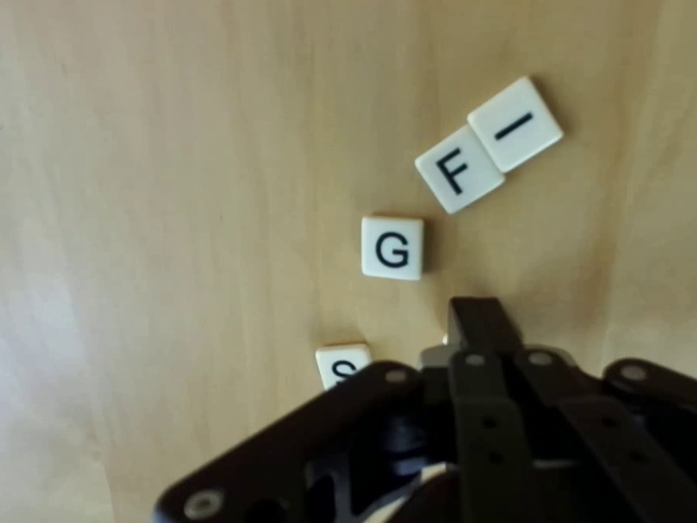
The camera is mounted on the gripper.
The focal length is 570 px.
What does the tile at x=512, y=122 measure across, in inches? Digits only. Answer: 0.7
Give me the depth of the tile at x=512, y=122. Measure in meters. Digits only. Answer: 0.148
